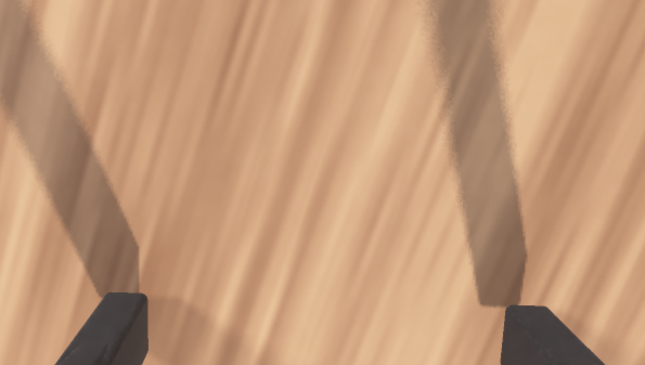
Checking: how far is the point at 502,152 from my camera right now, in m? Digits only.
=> 0.130
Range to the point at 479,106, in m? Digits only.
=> 0.128
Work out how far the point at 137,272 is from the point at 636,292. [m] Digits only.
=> 0.111
